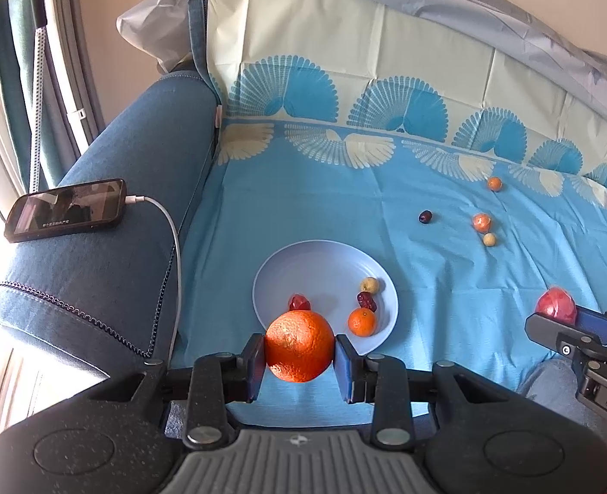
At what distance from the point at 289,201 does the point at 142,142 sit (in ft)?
0.935

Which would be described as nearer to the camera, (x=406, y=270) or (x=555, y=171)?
(x=406, y=270)

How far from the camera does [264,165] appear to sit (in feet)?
2.196

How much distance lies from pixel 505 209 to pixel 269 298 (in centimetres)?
58.6

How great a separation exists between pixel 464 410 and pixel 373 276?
41.2cm

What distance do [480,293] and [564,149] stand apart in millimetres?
756

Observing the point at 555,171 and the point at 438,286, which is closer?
the point at 438,286

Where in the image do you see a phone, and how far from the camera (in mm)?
[67,211], 292 mm

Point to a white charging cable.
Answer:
[178, 263]

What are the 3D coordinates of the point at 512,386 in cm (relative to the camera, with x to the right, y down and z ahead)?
(30.7, 19.9, 36.3)

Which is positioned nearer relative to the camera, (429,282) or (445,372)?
(445,372)

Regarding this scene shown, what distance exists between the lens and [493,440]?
50mm

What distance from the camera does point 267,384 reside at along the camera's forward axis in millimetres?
358

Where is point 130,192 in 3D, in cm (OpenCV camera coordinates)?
(-21.5, -7.0, 35.7)

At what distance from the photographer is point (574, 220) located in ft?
2.136

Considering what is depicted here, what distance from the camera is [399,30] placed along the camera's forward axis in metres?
0.612

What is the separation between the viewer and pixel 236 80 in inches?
25.96

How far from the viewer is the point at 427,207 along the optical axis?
2.026ft

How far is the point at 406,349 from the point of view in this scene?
15.66 inches
